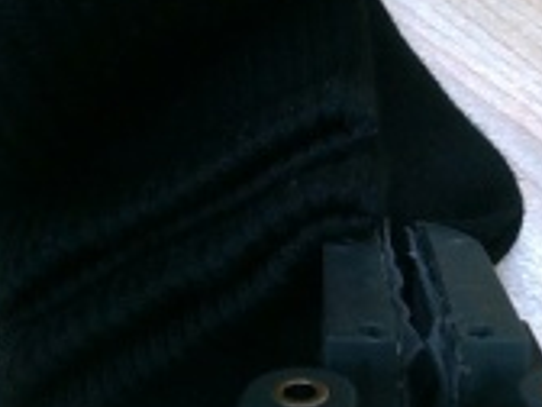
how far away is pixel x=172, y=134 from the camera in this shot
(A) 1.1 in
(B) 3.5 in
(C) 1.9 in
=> B
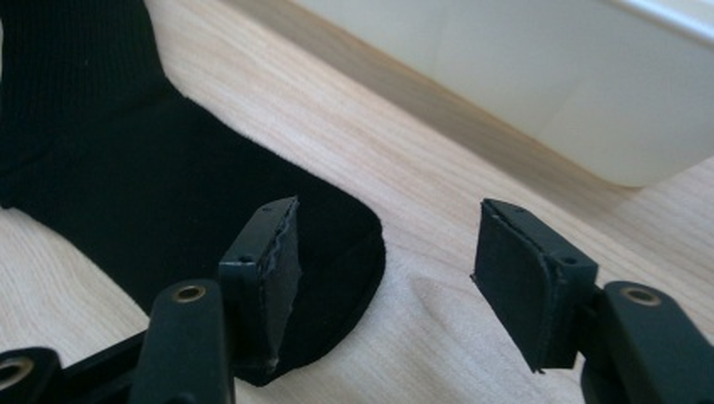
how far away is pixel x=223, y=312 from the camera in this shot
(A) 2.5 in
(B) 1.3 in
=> A
